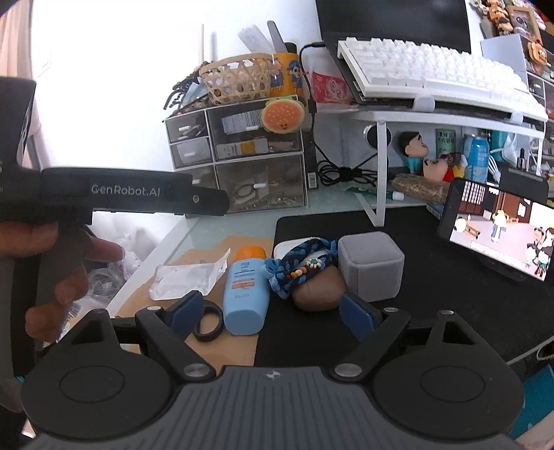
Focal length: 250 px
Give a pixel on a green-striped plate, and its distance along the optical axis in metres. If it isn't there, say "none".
none
